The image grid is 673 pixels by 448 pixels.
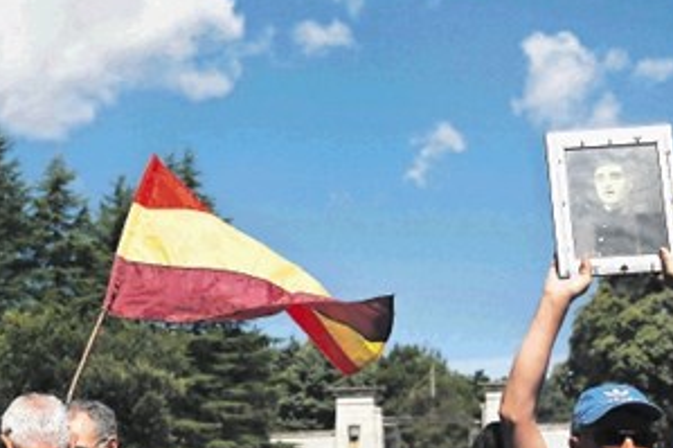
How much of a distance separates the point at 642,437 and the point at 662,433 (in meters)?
0.49

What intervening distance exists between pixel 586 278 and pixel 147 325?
38.2 metres

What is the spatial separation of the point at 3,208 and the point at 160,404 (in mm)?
17169

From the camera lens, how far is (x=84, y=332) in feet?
120

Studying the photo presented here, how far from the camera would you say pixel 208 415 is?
47.0 metres

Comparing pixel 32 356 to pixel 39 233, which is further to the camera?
pixel 39 233

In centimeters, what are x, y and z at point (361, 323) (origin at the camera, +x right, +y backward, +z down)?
(18, -948, 73)

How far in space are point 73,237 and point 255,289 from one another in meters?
41.3

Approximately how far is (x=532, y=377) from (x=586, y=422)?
26 cm

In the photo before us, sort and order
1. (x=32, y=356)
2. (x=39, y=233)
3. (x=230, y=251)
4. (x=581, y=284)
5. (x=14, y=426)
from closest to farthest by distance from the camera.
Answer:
(x=581, y=284)
(x=14, y=426)
(x=230, y=251)
(x=32, y=356)
(x=39, y=233)

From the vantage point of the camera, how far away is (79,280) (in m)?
48.2

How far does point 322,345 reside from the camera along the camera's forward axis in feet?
31.5

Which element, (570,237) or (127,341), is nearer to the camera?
(570,237)

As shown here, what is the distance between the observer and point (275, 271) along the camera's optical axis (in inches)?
364

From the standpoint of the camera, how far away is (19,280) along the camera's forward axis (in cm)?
4931

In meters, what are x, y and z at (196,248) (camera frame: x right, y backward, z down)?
(-0.97, -8.98, 0.17)

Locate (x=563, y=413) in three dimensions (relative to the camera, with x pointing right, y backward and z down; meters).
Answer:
(13.72, -77.37, 11.41)

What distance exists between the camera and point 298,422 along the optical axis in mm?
77168

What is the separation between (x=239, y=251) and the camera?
360 inches

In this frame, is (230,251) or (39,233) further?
(39,233)

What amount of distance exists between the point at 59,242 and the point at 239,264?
137 ft

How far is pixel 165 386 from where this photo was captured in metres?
36.5

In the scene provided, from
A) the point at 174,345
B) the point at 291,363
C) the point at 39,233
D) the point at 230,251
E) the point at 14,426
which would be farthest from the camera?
the point at 291,363
